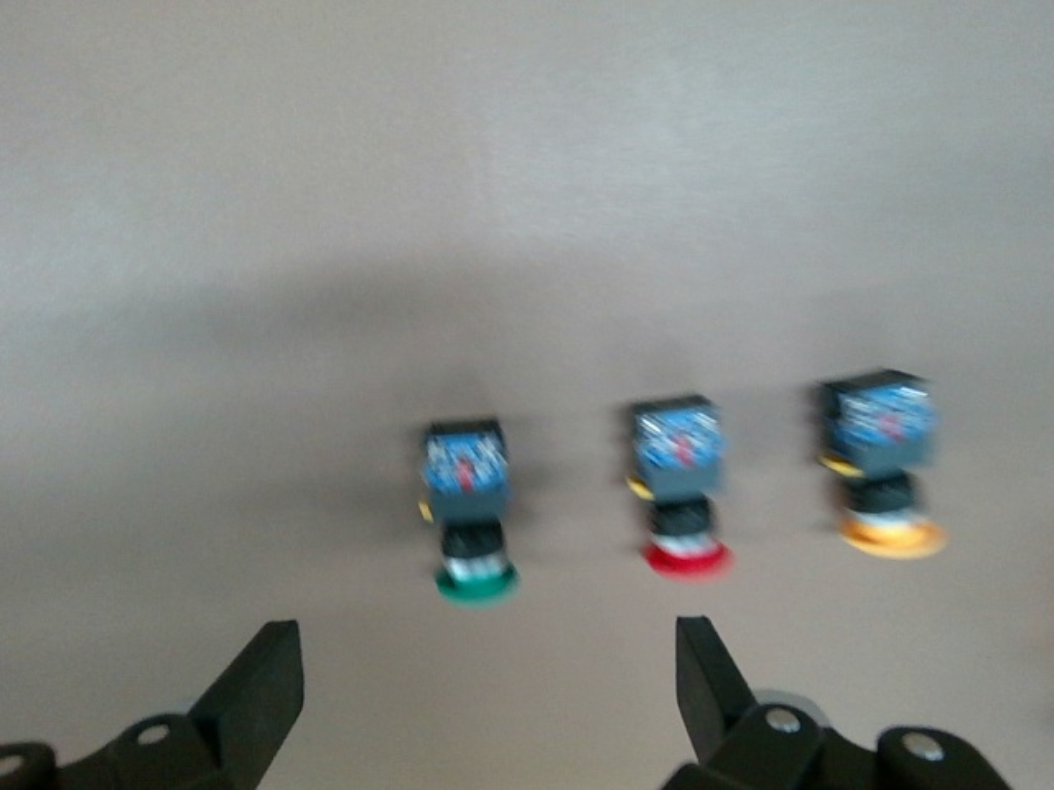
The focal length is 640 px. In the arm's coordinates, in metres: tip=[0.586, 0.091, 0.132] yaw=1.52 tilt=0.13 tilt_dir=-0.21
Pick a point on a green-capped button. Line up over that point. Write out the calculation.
Green-capped button: at (470, 511)
Going straight down, the gripper lands at: (507, 477)
Gap right in the image ≈ -0.015 m
Gap up in the image ≈ -0.013 m
Image right, in the arm's axes = (cos(yaw), sin(yaw)) = (cos(1.52), sin(1.52)) = (0.051, 0.999)
Image up, in the arm's axes = (-sin(yaw), cos(yaw)) = (-0.999, 0.051)
Move = gap right × image right + gap up × image up = -0.015 × (0.051, 0.999) + (-0.013) × (-0.999, 0.051) = (0.012, -0.016) m
Target = tip + move = (0.586, 0.091) + (0.012, -0.016) = (0.598, 0.075) m
Distance to move = √(0.012² + (-0.016)²) = 0.02000 m
Lined up to begin with (within 0.02 m)? 0.02000 ≥ 0.02, so no
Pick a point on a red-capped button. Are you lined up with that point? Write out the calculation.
Red-capped button: at (680, 486)
Going straight down, the gripper lands at: (507, 477)
Gap right in the image ≈ 0.073 m
Gap up in the image ≈ -0.004 m
Image right, in the arm's axes = (cos(yaw), sin(yaw)) = (cos(1.52), sin(1.52)) = (0.051, 0.999)
Image up, in the arm's axes = (-sin(yaw), cos(yaw)) = (-0.999, 0.051)
Move = gap right × image right + gap up × image up = 0.073 × (0.051, 0.999) + (-0.004) × (-0.999, 0.051) = (0.008, 0.073) m
Target = tip + move = (0.586, 0.091) + (0.008, 0.073) = (0.594, 0.164) m
Distance to move = √(0.008² + 0.073²) = 0.073 m
Lined up (within 0.02 m)? 0.073 ≥ 0.02, so no
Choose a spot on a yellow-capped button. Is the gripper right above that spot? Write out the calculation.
Yellow-capped button: at (885, 461)
Going straight down, the gripper lands at: (507, 477)
Gap right in the image ≈ 0.160 m
Gap up in the image ≈ 0.005 m
Image right, in the arm's axes = (cos(yaw), sin(yaw)) = (cos(1.52), sin(1.52)) = (0.051, 0.999)
Image up, in the arm's axes = (-sin(yaw), cos(yaw)) = (-0.999, 0.051)
Move = gap right × image right + gap up × image up = 0.160 × (0.051, 0.999) + 0.005 × (-0.999, 0.051) = (0.003, 0.160) m
Target = tip + move = (0.586, 0.091) + (0.003, 0.160) = (0.589, 0.251) m
Distance to move = √(0.003² + 0.160²) = 0.160 m
Lined up (within 0.02 m)? 0.160 ≥ 0.02, so no
